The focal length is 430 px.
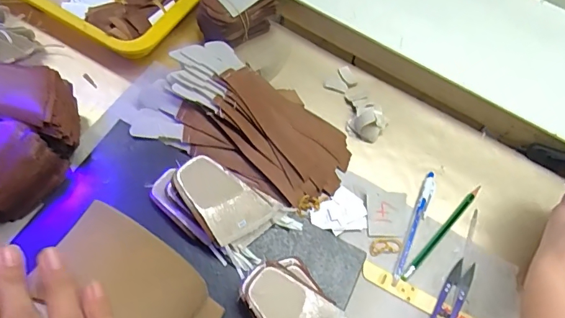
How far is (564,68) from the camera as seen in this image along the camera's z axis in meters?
0.586

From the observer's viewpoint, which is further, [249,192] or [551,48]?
[551,48]

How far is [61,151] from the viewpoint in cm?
43.2

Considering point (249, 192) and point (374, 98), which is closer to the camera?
point (249, 192)

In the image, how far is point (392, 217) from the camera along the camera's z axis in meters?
0.461

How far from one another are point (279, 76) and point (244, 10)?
0.287ft

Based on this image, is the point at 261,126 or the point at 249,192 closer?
the point at 249,192

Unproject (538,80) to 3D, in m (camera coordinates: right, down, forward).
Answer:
(0.362, -0.111, 0.601)

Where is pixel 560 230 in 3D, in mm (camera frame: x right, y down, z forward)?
(233, 60, 357)

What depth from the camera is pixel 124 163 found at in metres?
0.454

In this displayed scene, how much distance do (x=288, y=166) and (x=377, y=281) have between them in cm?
14.9

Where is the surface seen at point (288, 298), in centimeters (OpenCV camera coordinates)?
(0.5, 11.8, 36.1)

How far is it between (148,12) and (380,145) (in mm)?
322

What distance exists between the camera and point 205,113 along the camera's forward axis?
0.460 meters

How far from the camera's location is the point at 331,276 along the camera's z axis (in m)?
0.409

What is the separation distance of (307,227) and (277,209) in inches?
1.50

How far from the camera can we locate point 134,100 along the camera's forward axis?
1.598 ft

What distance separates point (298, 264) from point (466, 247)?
0.613ft

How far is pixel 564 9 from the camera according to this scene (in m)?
0.583

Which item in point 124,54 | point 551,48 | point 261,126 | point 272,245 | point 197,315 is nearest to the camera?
point 197,315

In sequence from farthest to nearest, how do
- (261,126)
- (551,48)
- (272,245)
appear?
(551,48) > (261,126) > (272,245)

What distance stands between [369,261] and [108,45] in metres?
0.377

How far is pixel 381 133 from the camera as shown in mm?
507
